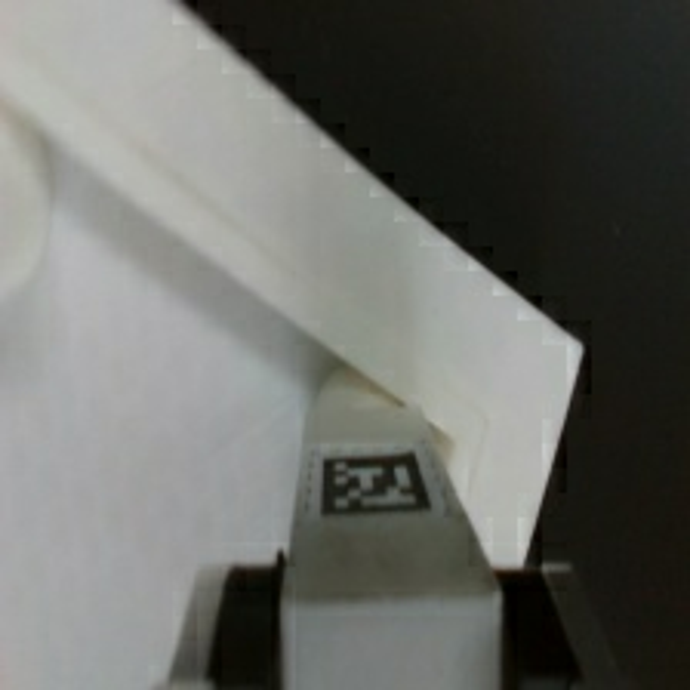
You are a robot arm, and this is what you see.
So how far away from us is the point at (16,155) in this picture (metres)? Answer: 0.125
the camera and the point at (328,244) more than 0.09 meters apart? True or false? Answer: True.
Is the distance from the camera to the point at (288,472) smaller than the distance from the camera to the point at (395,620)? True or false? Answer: False.
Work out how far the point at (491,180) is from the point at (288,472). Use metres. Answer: 0.083
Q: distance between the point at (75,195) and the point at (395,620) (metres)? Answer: 0.123
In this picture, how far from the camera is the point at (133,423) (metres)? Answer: 0.151
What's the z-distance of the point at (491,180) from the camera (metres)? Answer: 0.153
